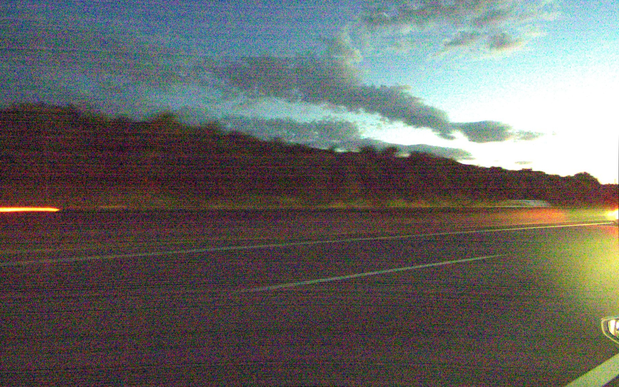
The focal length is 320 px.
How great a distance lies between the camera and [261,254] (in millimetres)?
7556

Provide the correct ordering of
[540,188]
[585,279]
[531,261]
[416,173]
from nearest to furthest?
[585,279] → [531,261] → [416,173] → [540,188]

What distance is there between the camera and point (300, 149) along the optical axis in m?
45.4

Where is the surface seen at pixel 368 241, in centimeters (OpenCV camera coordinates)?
(177, 139, 1005)

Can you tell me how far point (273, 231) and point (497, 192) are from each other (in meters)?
64.8

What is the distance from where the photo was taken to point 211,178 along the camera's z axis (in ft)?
111

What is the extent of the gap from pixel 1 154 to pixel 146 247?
27.8 metres

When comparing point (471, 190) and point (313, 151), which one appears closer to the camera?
point (313, 151)

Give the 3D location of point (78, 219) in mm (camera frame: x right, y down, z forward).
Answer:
(-5728, 564, 7794)

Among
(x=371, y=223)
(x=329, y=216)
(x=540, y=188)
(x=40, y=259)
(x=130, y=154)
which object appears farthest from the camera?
(x=540, y=188)

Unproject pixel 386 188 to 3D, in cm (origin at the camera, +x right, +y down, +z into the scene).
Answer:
(1133, -103, 4802)

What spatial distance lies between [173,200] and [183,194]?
158 centimetres

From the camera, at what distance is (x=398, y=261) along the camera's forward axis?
716 cm

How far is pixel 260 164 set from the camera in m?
36.7

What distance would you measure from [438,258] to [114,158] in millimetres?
35529

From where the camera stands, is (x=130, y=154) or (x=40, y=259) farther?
(x=130, y=154)

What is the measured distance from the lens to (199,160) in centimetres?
3309

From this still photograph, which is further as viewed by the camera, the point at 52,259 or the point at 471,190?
the point at 471,190

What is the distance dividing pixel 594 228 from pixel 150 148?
36.7 metres

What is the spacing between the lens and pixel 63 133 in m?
30.1

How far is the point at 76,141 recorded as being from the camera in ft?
102

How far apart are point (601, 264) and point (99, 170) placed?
112 feet

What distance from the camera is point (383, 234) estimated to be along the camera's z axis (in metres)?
11.8
